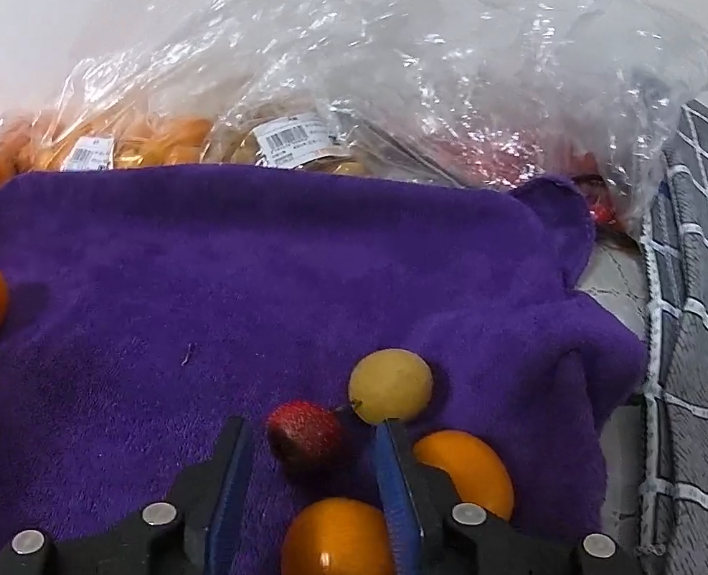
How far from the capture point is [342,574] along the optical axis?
0.09 meters

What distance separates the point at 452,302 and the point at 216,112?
0.712ft

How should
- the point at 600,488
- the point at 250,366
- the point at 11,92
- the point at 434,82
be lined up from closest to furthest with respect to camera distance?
the point at 600,488 → the point at 250,366 → the point at 434,82 → the point at 11,92

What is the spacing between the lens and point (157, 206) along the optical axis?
0.23 metres

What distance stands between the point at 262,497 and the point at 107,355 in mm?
94

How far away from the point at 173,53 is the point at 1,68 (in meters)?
0.23

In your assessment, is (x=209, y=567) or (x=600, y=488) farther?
(x=600, y=488)

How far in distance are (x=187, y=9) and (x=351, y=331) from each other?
282 mm

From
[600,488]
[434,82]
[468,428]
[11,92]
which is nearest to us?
[600,488]

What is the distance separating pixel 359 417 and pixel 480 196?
0.395 feet

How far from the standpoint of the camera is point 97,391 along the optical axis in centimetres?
15.2

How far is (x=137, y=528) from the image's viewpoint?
0.07m

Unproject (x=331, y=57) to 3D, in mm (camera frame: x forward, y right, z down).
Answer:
(256, -11, -147)

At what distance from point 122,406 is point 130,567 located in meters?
0.11

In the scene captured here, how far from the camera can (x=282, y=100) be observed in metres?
0.26

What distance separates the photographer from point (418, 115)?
24.9cm

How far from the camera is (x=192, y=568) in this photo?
6.1 cm

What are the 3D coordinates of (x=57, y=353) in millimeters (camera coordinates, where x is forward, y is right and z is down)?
(165, -132, 28)

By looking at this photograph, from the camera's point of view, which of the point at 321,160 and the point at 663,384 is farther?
the point at 321,160

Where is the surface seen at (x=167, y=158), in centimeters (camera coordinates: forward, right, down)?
(26.0, -11.9, -8.5)

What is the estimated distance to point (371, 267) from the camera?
0.675ft

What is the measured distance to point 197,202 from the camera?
0.738 ft

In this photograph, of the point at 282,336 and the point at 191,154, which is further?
the point at 191,154
